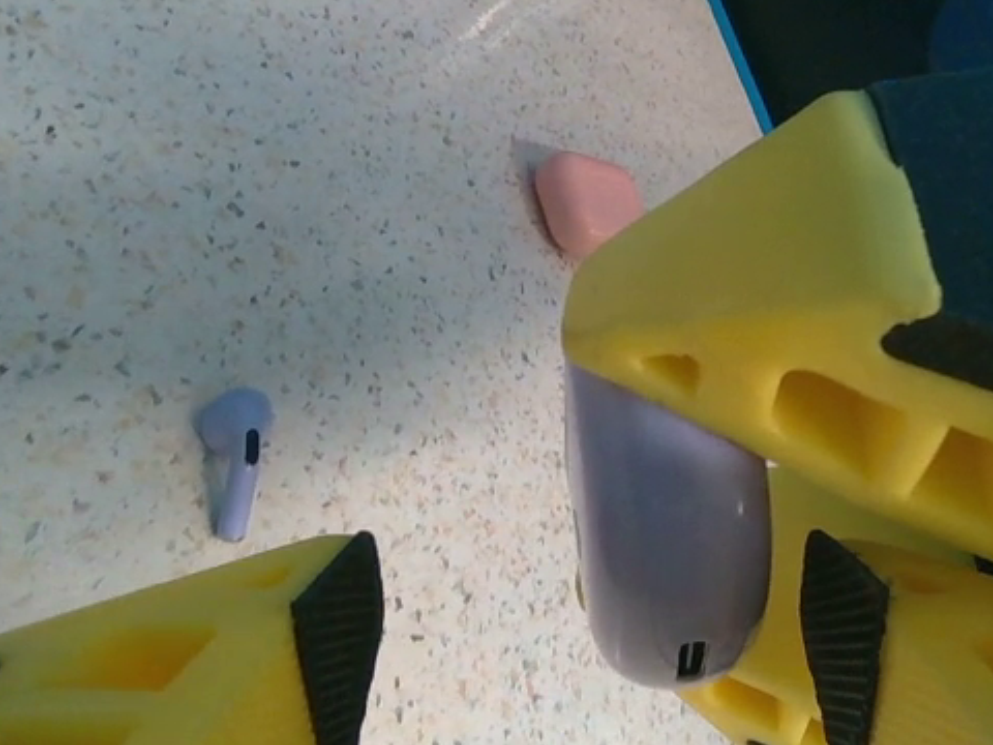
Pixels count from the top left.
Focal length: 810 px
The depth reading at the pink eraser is 320mm.
